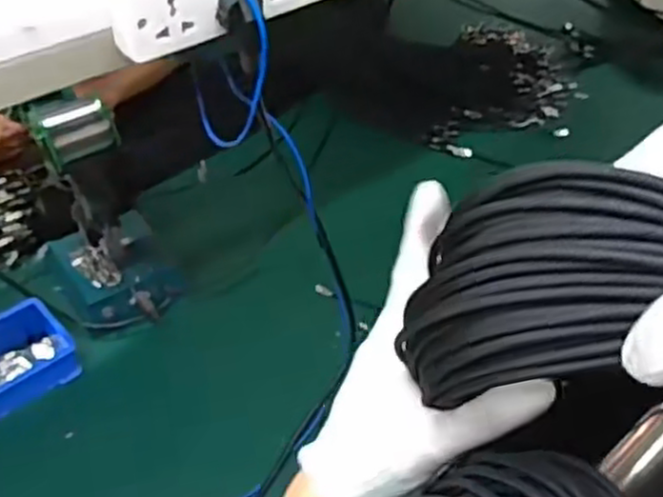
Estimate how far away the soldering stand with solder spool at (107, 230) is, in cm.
87.2
